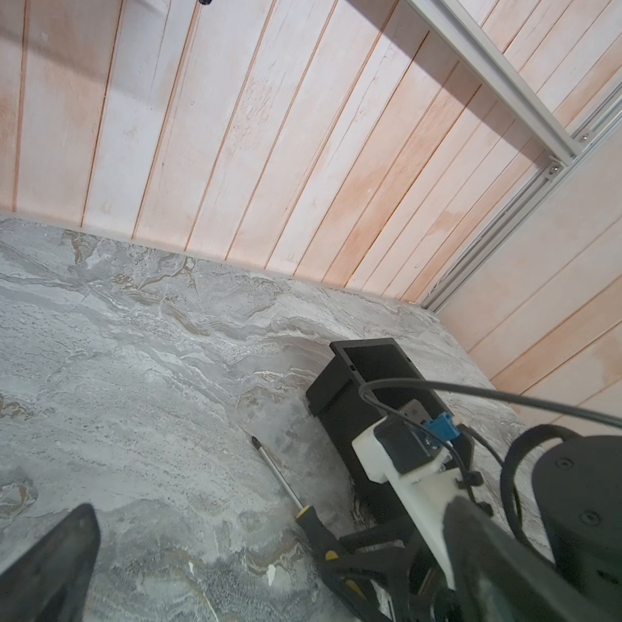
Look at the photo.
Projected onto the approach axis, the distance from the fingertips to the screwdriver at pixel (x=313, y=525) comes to 121 mm.
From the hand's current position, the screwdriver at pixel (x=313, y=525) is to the right.
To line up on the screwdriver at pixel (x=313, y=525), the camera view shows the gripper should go down.
